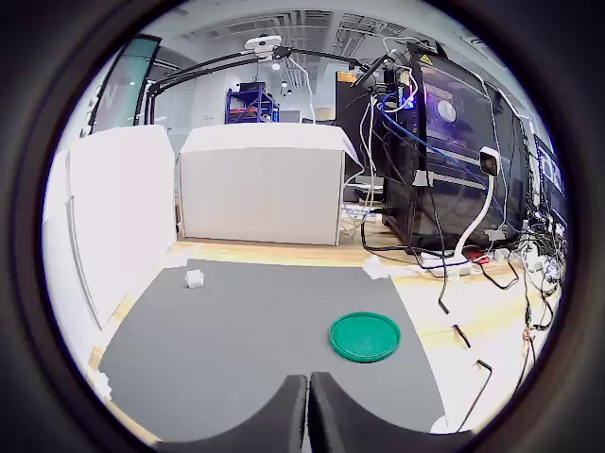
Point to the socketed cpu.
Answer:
not in view
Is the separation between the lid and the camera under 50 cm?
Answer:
yes
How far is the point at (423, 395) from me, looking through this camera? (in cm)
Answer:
roughly 18.0 cm
